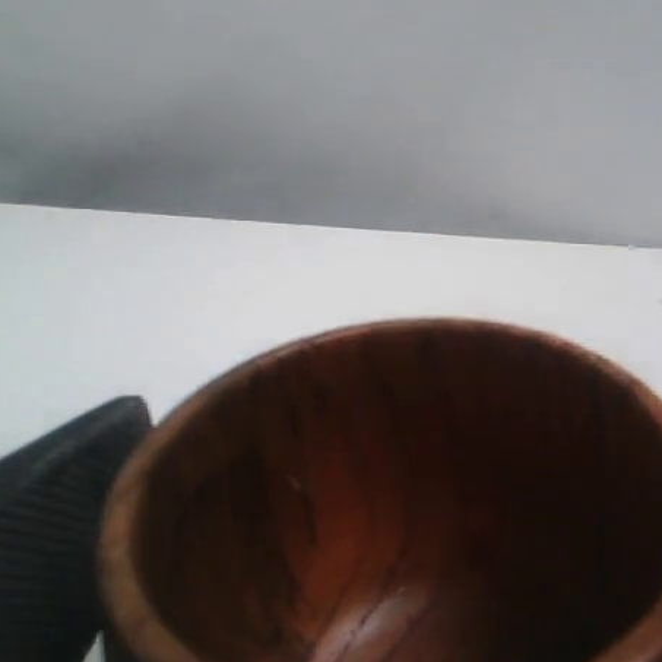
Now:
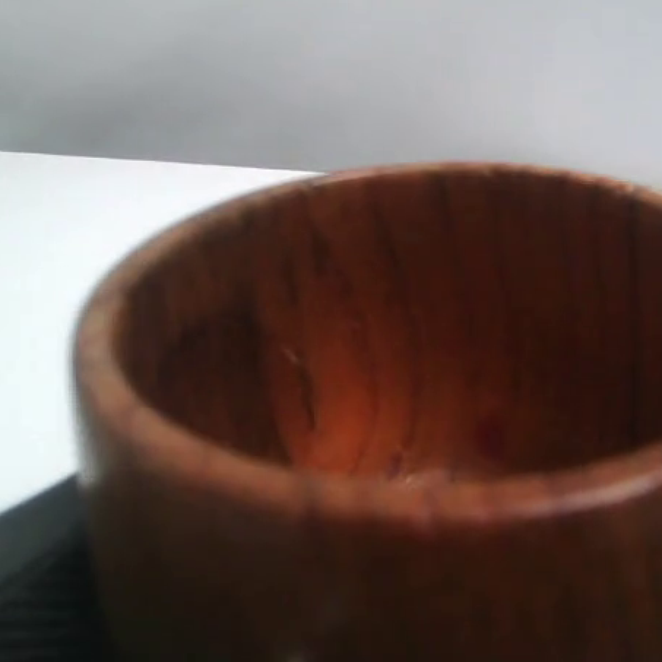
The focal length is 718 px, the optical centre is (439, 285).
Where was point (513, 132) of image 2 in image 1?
[492, 191]
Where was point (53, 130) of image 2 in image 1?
[50, 182]
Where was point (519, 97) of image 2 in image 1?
[497, 160]
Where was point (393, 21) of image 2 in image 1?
[379, 88]
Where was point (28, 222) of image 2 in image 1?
[32, 285]
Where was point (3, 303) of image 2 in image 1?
[13, 372]
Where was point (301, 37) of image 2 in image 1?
[292, 100]
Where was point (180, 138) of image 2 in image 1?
[174, 191]
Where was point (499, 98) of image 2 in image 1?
[478, 161]
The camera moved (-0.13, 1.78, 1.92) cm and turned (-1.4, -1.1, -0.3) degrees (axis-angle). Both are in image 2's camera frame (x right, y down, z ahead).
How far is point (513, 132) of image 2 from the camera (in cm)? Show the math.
Same point in image 1: (492, 191)
Lens distortion: small
Corrected for the turn = (492, 191) rotated by (1.4, 1.1, 0.3) degrees = (507, 173)
Shift in y = 173 - 132 = 41 px
Pixels from centre = 173 - 285 = -112 px
Depth = (focal length * move down - pixels from centre * move ahead) / shift = (718 * 1.78 - (-112) * 1.92) / 41 = (1278.04 - (-215.04)) / 41 = 1493.08 / 41 = 36.4 cm
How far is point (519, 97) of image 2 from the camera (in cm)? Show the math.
Same point in image 1: (497, 160)
Lens distortion: small
Corrected for the turn = (497, 160) rotated by (1.4, 1.1, 0.3) degrees = (512, 142)
Shift in y = 142 - 97 = 45 px
Pixels from centre = 142 - 285 = -143 px
Depth = (focal length * move down - pixels from centre * move ahead) / shift = (718 * 1.78 - (-143) * 1.92) / 45 = (1278.04 - (-274.56)) / 45 = 1552.6 / 45 = 34.5 cm
